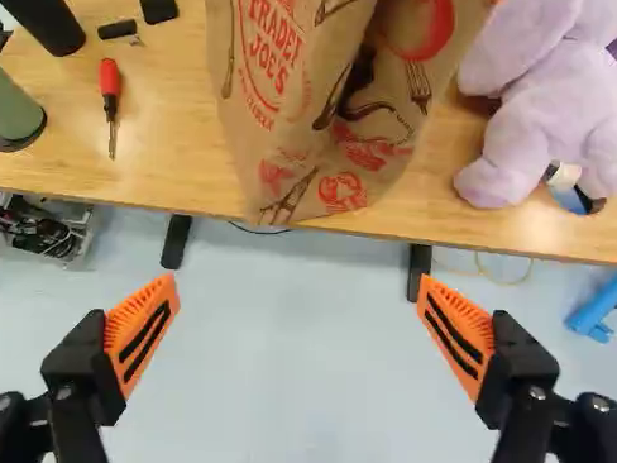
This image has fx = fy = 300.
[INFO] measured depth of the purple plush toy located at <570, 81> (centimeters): 33.2
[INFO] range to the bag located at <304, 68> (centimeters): 18.3
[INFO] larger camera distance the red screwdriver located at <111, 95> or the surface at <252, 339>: surface at <252, 339>
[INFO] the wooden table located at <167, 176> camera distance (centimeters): 42.4
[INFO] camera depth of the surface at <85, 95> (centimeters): 46.6
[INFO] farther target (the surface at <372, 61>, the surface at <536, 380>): surface at <372, 61>
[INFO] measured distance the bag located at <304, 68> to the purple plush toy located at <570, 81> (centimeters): 33.4
